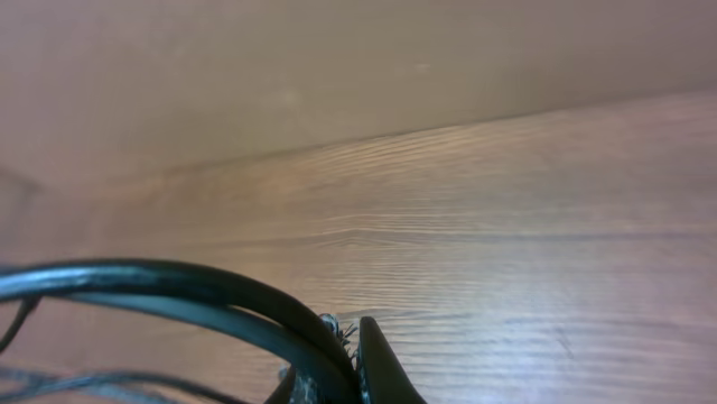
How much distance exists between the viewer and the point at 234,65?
47.4cm

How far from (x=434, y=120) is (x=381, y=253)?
0.656 feet

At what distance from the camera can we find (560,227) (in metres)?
0.385

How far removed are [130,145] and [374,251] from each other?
0.526 metres

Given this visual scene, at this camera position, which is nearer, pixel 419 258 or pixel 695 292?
pixel 695 292

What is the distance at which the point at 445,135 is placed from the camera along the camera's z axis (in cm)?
50.5

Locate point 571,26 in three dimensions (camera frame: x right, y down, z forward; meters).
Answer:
(0.218, -0.174, 0.362)

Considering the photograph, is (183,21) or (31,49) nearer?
(183,21)

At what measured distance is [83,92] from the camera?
565 mm

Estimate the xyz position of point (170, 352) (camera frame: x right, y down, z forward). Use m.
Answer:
(-0.262, 0.217, 0.512)

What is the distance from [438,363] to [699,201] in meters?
0.297

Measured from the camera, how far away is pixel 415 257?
43.5 centimetres

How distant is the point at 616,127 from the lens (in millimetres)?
414

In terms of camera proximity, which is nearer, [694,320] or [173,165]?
[694,320]

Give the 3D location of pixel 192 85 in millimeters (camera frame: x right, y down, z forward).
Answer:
(-233, -163, 517)

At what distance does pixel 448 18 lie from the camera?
0.374m

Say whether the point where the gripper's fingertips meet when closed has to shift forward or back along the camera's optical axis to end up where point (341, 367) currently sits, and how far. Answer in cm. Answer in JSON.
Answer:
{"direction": "back", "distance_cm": 2.7}

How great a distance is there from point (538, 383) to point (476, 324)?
2.83 inches

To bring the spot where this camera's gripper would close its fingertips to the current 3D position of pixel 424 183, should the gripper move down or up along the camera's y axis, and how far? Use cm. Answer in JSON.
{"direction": "up", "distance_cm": 5.7}

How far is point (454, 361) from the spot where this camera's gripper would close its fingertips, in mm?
313

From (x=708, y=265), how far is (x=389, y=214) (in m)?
0.314

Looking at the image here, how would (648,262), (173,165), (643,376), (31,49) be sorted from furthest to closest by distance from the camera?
(173,165) → (31,49) → (648,262) → (643,376)

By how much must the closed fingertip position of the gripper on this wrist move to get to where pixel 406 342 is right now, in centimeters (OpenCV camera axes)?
(5.5, 11.9, 29.5)

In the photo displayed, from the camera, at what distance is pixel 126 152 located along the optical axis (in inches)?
27.63

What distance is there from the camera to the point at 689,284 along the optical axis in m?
0.319

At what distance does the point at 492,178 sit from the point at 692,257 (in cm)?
19.8

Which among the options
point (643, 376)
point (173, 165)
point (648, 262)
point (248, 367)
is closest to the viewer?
point (643, 376)
